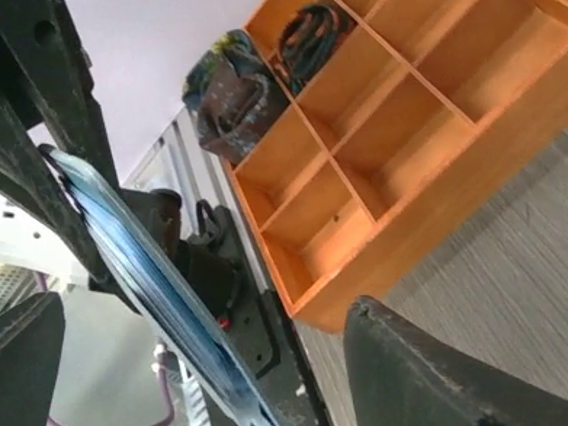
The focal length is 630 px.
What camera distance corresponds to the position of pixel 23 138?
20.0 centimetres

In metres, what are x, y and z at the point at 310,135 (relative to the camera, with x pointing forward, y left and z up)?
(0.554, -0.021, 0.067)

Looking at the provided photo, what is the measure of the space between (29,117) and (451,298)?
0.940ft

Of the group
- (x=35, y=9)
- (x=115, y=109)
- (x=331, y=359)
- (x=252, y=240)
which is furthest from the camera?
(x=115, y=109)

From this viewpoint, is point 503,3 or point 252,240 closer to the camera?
point 503,3

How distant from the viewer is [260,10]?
0.652 m

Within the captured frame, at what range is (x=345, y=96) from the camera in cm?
54.6

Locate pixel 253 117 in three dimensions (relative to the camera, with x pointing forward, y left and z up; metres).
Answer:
(0.537, 0.027, 0.081)

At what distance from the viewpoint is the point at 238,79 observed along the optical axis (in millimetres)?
598

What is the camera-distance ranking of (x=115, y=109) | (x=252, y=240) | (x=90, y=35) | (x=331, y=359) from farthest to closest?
(x=115, y=109), (x=90, y=35), (x=252, y=240), (x=331, y=359)

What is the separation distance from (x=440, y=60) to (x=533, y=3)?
0.226ft

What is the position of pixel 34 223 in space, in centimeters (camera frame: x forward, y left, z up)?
(45.4, 18.8, -0.8)

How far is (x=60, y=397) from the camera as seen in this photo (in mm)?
745

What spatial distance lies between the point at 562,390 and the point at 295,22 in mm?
346

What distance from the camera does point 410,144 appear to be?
0.485 metres

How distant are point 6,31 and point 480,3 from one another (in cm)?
33.5

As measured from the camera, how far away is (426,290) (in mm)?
427

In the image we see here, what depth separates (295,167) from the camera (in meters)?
0.569

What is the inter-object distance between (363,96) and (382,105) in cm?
8.6

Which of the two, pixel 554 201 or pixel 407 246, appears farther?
pixel 407 246

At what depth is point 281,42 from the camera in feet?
1.791

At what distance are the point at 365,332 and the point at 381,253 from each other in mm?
300

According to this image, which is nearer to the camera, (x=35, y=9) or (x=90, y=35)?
(x=35, y=9)
